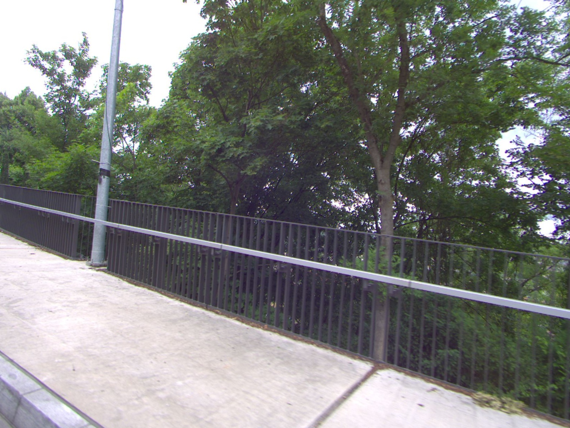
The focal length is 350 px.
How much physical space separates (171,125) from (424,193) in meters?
7.80

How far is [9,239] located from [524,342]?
17514 mm

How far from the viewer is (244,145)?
775 cm

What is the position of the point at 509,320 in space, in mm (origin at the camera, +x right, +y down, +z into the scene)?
(9039, 4145, 14457)

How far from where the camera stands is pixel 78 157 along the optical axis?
9.49 meters

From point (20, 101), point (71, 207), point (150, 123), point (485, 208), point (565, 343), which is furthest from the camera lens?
point (20, 101)

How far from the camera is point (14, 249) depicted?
7.58m

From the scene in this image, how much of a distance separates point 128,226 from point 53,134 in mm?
12630

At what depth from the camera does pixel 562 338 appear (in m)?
5.75

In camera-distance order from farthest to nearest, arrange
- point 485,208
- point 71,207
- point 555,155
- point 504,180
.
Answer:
point 504,180, point 485,208, point 71,207, point 555,155

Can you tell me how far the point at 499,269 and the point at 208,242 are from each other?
1109cm

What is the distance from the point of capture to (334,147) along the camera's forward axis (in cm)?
792

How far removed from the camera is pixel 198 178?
11.2m

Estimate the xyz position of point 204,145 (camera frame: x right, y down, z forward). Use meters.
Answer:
(-1.72, -1.39, 7.43)

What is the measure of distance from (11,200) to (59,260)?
463 cm

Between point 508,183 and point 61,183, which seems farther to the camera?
point 508,183

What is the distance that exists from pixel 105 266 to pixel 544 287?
786 inches

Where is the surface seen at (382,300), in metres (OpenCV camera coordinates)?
(1.79, 1.54, 6.52)

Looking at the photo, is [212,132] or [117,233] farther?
[212,132]

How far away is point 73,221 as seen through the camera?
7184 mm

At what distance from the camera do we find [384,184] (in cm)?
683

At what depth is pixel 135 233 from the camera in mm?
5919

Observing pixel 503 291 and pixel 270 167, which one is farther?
pixel 503 291
